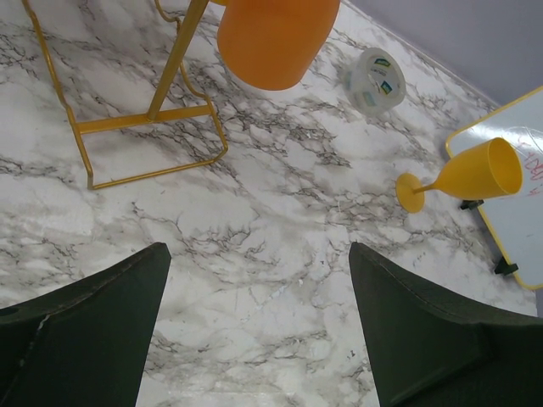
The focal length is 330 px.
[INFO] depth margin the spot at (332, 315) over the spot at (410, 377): 389 millimetres
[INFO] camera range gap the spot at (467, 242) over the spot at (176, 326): 289 millimetres
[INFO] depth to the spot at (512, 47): 697 millimetres
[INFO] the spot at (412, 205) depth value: 602 millimetres
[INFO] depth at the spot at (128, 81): 403 millimetres
